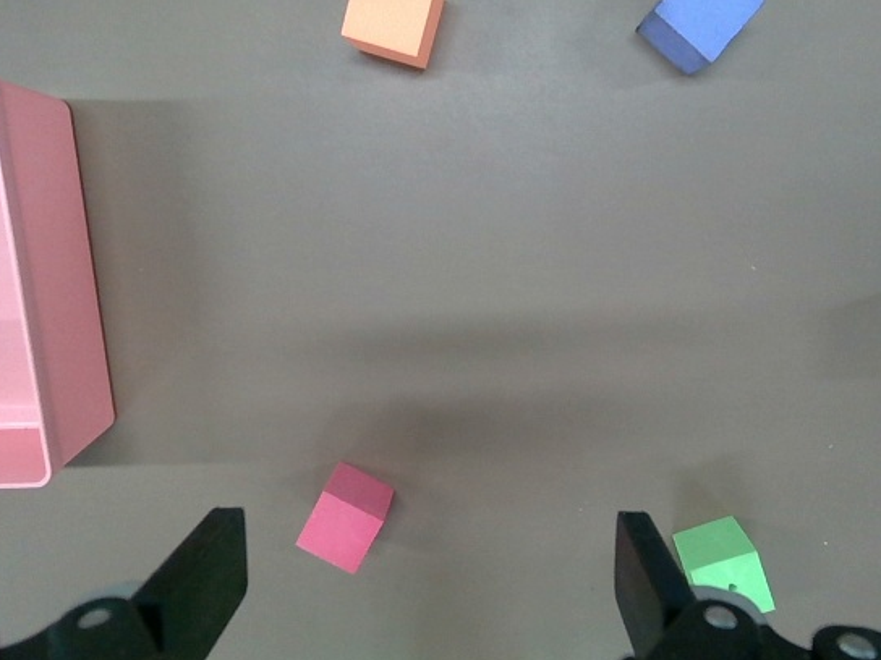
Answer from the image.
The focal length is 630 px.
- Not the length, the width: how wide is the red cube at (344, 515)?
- I'd say 6.0 centimetres.
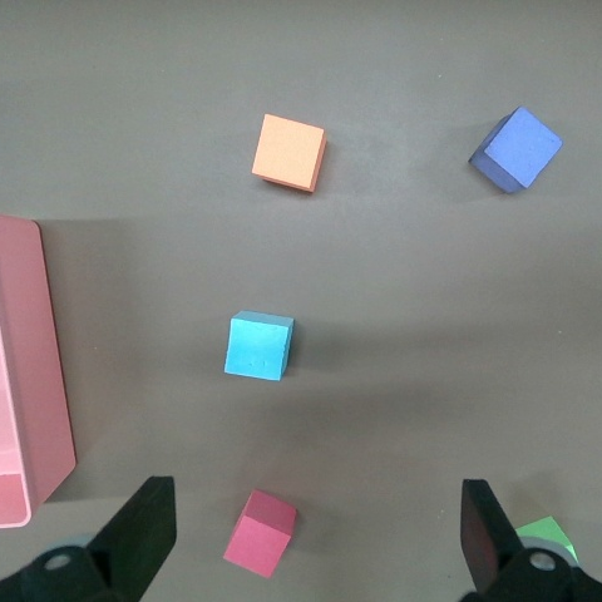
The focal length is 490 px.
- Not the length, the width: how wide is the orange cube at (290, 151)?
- I'd say 6.4 centimetres.
